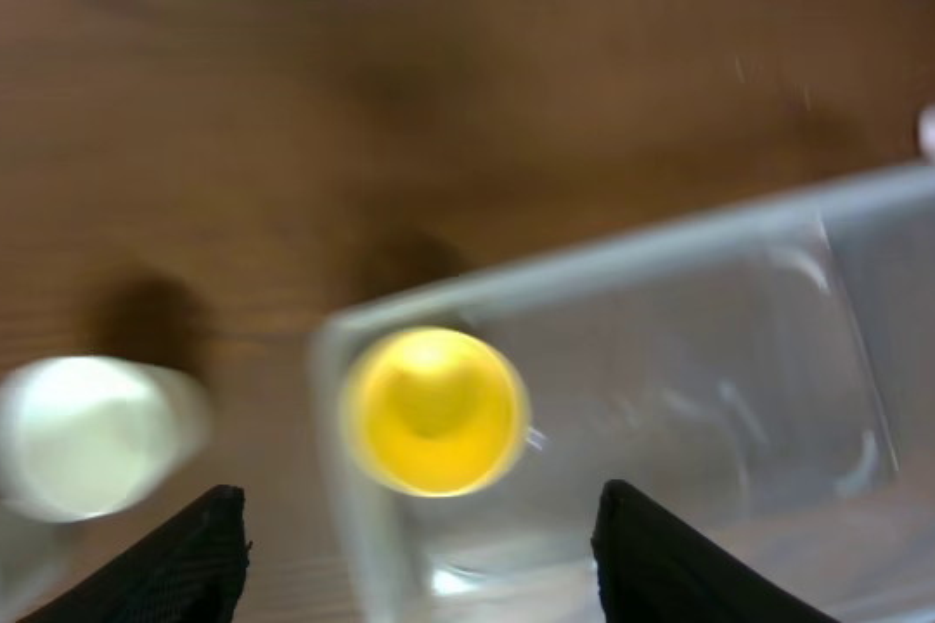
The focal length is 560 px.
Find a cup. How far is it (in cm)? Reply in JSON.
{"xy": [94, 421], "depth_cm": 26.9}
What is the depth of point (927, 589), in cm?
32.9
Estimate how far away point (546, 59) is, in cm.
35.3
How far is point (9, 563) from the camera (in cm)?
28.0
